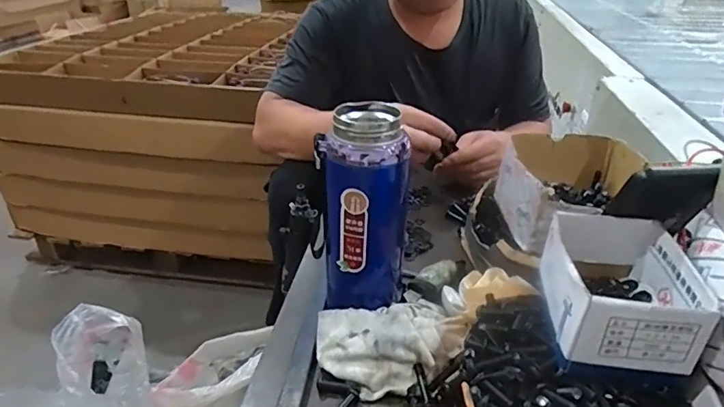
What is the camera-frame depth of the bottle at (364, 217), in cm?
48.3
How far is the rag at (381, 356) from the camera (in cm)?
47.2
